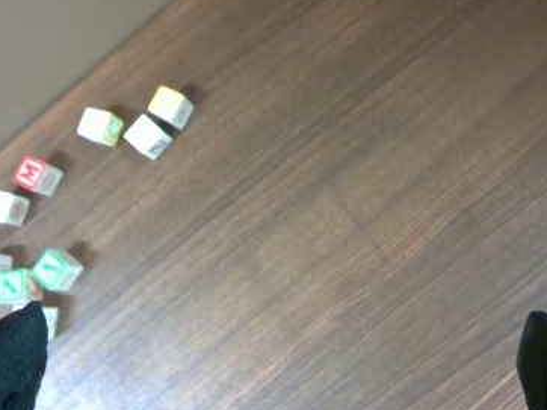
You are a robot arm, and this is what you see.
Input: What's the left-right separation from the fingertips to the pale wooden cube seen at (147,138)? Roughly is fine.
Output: left 0.14 meters
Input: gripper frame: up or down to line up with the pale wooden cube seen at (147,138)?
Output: down
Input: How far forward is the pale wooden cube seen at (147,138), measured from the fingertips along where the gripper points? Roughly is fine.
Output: 0.39 meters
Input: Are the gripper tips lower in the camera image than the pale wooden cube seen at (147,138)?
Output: yes
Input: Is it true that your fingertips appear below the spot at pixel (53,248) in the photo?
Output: yes
